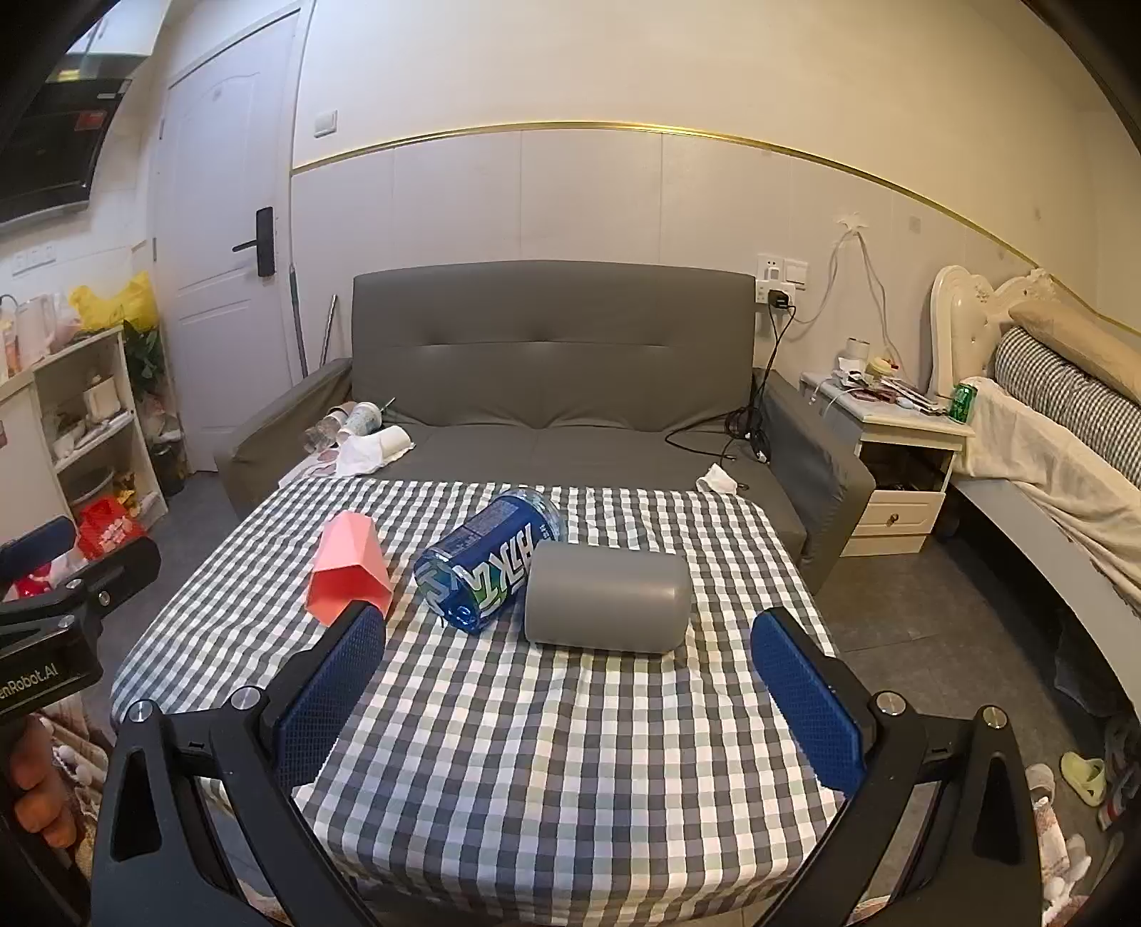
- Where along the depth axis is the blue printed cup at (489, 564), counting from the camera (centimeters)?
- 28.5 centimeters.
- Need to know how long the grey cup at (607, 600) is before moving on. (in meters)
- 0.103 meters.
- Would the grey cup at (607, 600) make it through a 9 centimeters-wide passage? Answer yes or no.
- Yes.
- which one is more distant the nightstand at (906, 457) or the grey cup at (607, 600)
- The nightstand.
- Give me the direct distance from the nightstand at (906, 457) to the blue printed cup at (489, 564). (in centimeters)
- 139.4 centimeters.
